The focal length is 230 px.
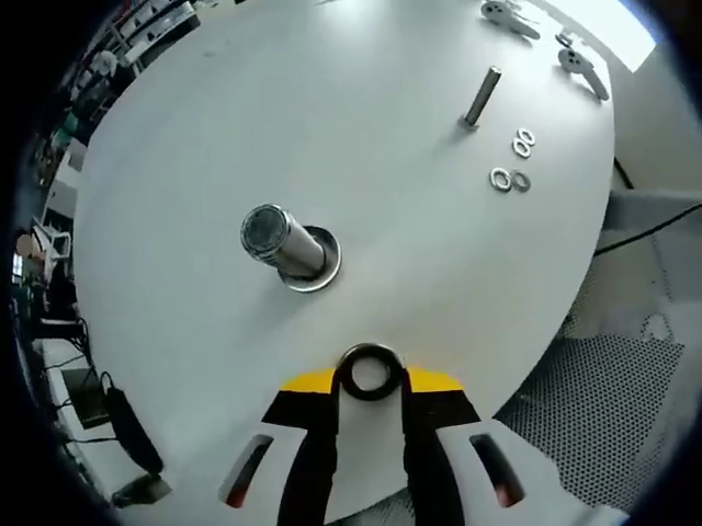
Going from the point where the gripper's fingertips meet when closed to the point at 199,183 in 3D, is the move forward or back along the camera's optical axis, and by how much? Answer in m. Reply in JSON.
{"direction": "forward", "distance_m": 0.019}

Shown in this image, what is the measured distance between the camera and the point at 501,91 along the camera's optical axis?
155 millimetres

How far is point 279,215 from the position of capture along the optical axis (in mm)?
66

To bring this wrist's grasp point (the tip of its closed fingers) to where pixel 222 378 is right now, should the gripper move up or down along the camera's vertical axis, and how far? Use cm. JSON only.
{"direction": "down", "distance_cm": 2.5}

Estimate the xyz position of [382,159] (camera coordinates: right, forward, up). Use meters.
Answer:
(0.010, 0.141, 0.071)

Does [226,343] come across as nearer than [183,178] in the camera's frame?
Yes

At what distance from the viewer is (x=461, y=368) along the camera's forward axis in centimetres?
12.1

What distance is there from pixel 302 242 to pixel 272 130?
0.421 feet

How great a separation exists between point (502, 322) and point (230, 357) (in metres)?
0.175

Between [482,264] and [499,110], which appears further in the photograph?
[499,110]

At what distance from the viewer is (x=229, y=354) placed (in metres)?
0.124

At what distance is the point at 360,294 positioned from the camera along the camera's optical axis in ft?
0.422

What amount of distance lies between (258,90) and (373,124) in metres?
0.131

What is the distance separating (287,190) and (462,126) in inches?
5.47

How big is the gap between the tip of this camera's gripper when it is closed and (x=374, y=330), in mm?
17

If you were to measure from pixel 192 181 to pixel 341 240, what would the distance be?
0.144 meters

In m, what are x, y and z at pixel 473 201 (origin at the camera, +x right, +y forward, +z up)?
(0.069, 0.136, 0.043)

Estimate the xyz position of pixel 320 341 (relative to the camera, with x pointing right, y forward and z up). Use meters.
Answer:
(-0.026, 0.125, -0.042)

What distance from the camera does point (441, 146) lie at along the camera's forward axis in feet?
0.467

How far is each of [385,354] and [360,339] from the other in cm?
1.6

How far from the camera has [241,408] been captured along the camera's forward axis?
119 mm

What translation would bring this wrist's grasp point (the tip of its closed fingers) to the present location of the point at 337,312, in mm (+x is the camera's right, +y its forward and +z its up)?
(-14, 3, 25)

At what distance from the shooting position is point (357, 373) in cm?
12.2

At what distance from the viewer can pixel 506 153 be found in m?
0.142

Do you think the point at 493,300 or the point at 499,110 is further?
the point at 499,110
